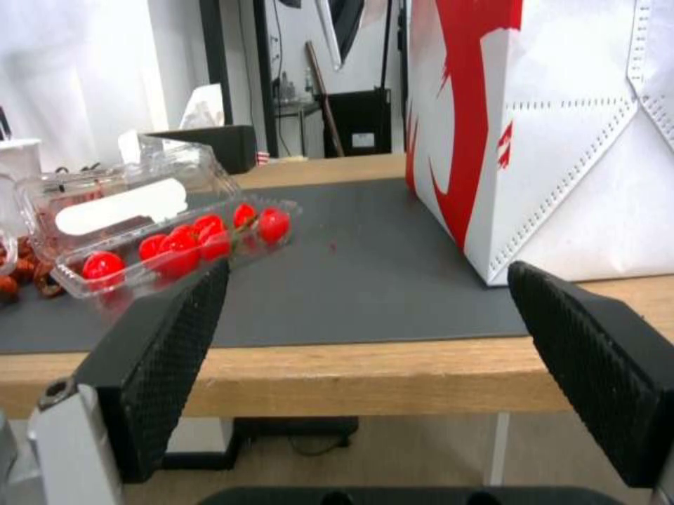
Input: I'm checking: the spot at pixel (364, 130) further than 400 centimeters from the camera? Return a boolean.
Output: false
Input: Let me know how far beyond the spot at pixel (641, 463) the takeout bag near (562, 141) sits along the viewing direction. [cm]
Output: 15.4 centimeters
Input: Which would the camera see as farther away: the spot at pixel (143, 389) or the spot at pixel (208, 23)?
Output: the spot at pixel (208, 23)
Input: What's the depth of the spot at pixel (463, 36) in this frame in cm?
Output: 26.2 centimeters
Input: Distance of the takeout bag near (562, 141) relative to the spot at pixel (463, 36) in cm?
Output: 9.6 centimeters
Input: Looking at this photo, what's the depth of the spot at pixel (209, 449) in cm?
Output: 112.8 centimeters
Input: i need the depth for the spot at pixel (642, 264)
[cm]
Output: 24.6 centimeters
